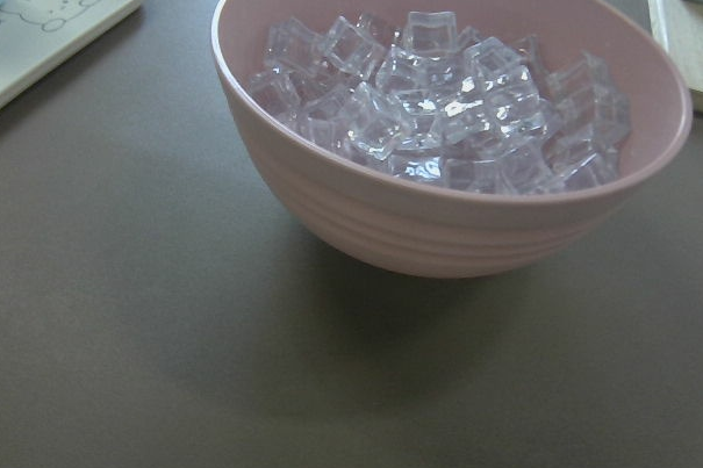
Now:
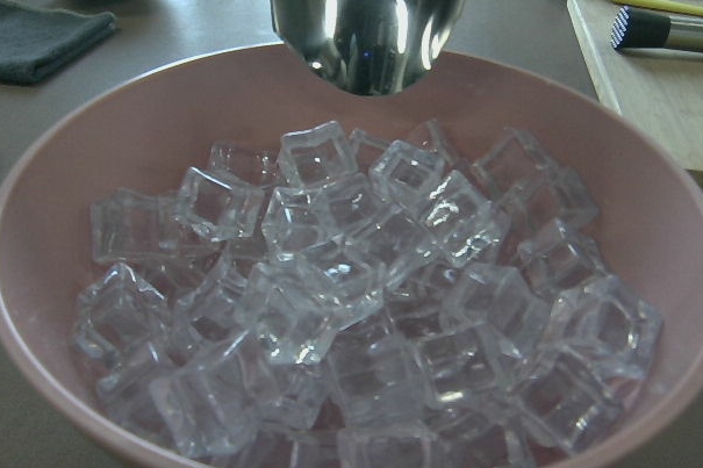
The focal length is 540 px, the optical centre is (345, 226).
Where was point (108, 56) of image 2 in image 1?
out of view
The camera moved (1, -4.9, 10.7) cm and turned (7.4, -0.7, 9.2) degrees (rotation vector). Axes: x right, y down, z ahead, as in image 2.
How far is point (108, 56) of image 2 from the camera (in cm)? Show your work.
Same point in image 1: out of view, so can't triangulate
Estimated depth ≈ 44.8 cm
